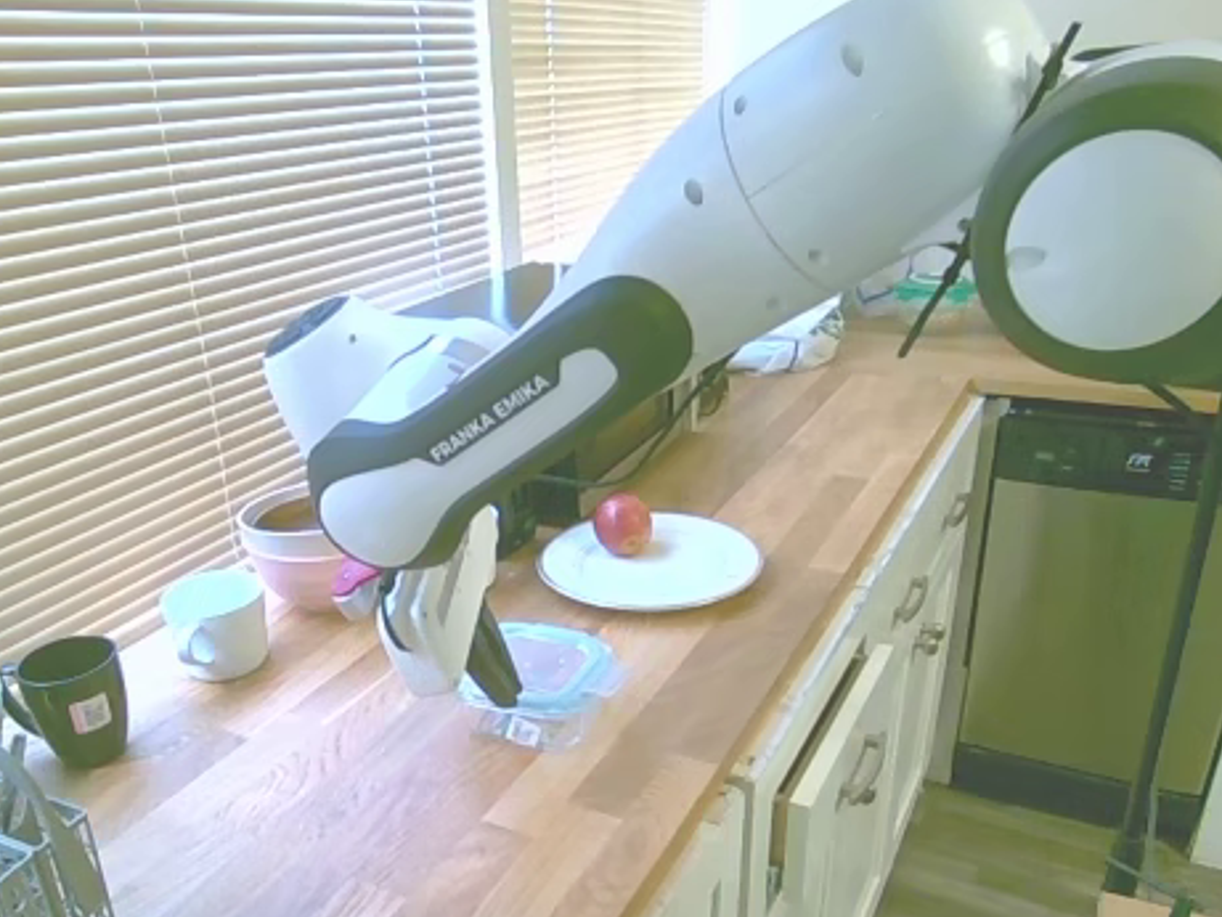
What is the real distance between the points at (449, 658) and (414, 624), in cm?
4.5
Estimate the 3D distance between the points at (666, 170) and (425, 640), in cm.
34.9
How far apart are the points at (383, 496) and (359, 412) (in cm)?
6.4
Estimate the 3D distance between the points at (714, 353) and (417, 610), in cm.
29.2
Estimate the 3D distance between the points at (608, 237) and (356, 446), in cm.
17.5
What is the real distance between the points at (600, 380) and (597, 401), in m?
0.011
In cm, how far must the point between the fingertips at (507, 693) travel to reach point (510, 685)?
2.1
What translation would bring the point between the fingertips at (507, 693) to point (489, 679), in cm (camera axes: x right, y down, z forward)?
-1.5, -1.3, -2.4
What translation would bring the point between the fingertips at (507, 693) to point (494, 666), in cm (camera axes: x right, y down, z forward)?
-1.0, -2.5, -3.8
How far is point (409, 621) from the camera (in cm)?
70.1
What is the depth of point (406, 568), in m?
0.599
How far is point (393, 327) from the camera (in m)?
0.648
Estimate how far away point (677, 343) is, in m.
0.475
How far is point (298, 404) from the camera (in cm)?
66.5
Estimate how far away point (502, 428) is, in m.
0.521
